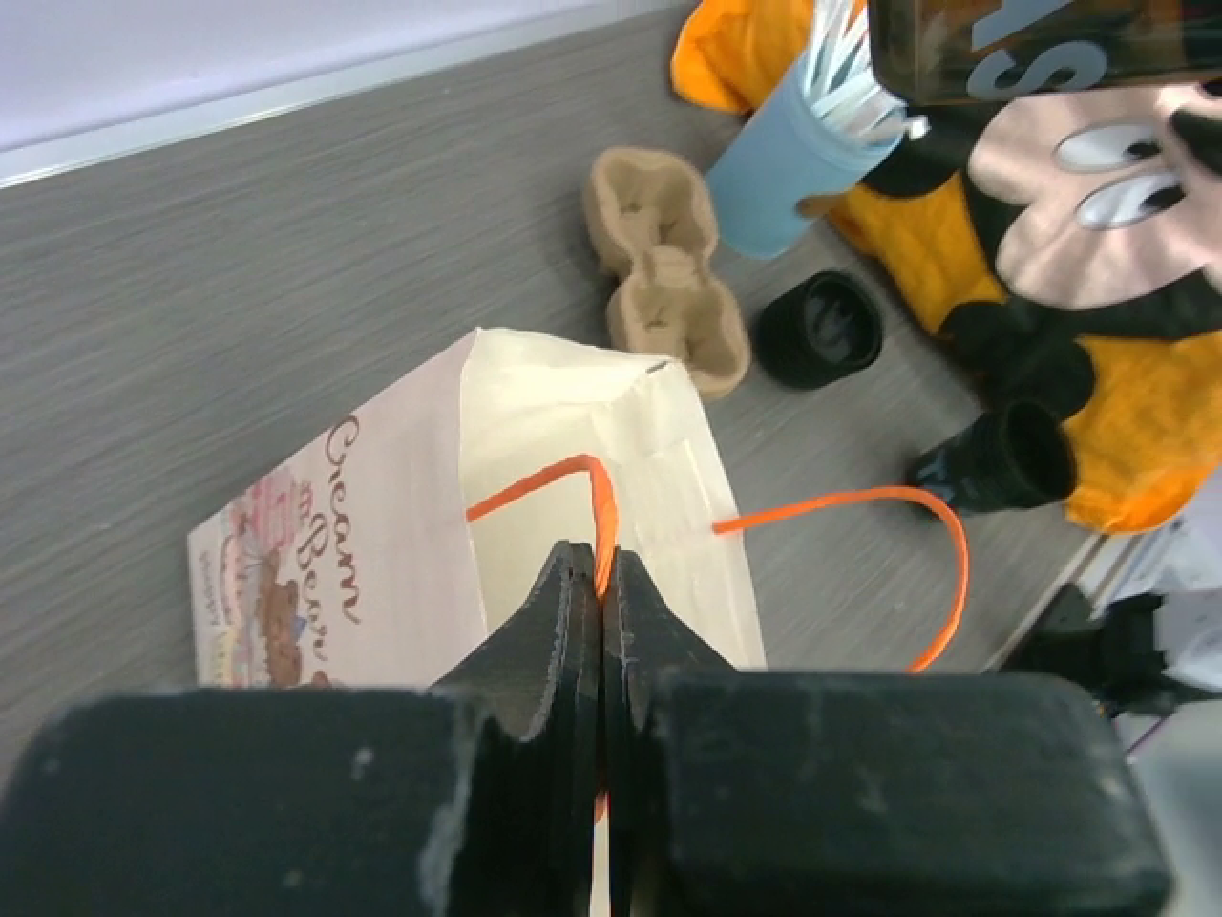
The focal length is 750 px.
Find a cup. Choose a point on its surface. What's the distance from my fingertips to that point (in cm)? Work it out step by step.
Where the fingertips would meet: pixel (595, 554), depth ≈ 14.9 cm
Cup: pixel (1012, 459), depth ≈ 59.1 cm
Ahead = object depth − fingertip depth = 59.1 − 14.9 = 44.2 cm
Right of the fingertips ≈ 32.1 cm
Down from the fingertips ≈ -2.1 cm
Total distance = √(ahead² + right² + down²) = √(44.2² + 32.1² + (-2.1)²) = 54.7 cm
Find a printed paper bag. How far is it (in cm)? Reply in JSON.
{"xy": [346, 572], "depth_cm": 25.8}
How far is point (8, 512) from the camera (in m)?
0.423
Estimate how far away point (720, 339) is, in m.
0.597
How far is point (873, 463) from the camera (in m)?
0.695
